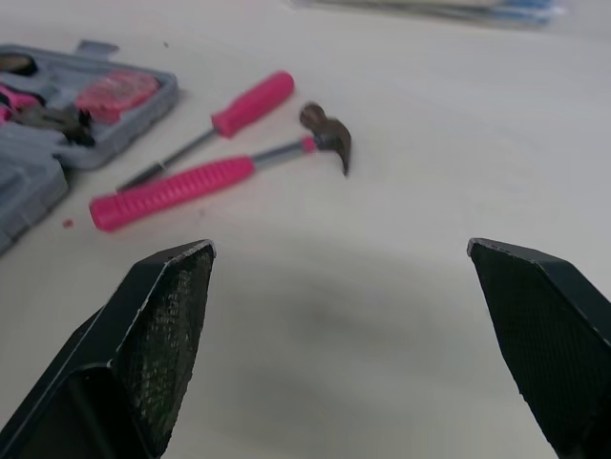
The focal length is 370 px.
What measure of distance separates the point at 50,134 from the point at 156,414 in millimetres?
257

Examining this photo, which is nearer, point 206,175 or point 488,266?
point 488,266

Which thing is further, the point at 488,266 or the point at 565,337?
the point at 488,266

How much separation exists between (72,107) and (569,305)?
0.34 m

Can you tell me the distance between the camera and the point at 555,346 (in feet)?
0.22

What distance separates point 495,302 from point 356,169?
7.05 inches

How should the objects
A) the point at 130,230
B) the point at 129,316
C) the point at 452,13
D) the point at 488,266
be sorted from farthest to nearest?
the point at 452,13, the point at 130,230, the point at 488,266, the point at 129,316

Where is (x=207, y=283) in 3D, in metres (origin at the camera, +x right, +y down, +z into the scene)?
(-0.025, 0.014, 0.096)

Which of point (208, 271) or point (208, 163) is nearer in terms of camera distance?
point (208, 271)

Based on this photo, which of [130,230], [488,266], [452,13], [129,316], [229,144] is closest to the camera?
[129,316]

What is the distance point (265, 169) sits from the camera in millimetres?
259

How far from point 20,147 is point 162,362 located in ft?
0.81

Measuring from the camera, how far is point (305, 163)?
10.35 inches

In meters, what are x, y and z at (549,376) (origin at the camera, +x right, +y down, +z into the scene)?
(0.046, 0.028, 0.069)

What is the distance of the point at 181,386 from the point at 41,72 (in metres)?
0.38

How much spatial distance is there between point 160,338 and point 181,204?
17.9 centimetres

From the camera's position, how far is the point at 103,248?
0.21m

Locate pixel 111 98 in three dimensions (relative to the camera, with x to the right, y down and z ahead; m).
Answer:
(-0.146, -0.098, 0.281)

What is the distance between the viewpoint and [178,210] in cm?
23.1

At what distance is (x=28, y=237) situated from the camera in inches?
8.42

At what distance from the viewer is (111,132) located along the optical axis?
0.25m

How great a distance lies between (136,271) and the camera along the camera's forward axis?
7.1cm

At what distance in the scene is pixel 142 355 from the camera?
61 millimetres
